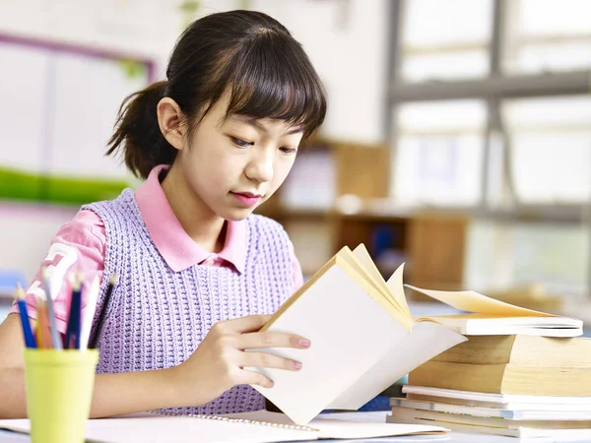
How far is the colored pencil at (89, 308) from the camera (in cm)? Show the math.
Edge pixels: (96, 275), (80, 350)
Real size across the line of sight ~ 6.1 cm
Size in pixels = sqrt((96 - 80)**2 + (350 - 275)**2) = 77 px
Focal length ~ 1650 px
Depth = focal length * real size / size in pixels = 1650 * 6.1 / 77 = 130.7 cm
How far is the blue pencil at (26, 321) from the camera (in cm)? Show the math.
Edge pixels: (19, 286), (31, 348)
Real size across the line of sight ~ 5.0 cm
Size in pixels = sqrt((31 - 19)**2 + (348 - 286)**2) = 63 px
Depth = focal length * real size / size in pixels = 1650 * 5.0 / 63 = 131.0 cm
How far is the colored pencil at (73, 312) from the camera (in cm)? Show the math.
Edge pixels: (76, 275), (72, 348)
Real size across the line of sight ~ 5.7 cm
Size in pixels = sqrt((76 - 72)**2 + (348 - 275)**2) = 73 px
Depth = focal length * real size / size in pixels = 1650 * 5.7 / 73 = 128.8 cm
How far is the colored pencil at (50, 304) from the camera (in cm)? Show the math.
Edge pixels: (44, 268), (58, 349)
Real size across the line of sight ~ 6.4 cm
Size in pixels = sqrt((58 - 44)**2 + (349 - 268)**2) = 82 px
Depth = focal length * real size / size in pixels = 1650 * 6.4 / 82 = 128.8 cm
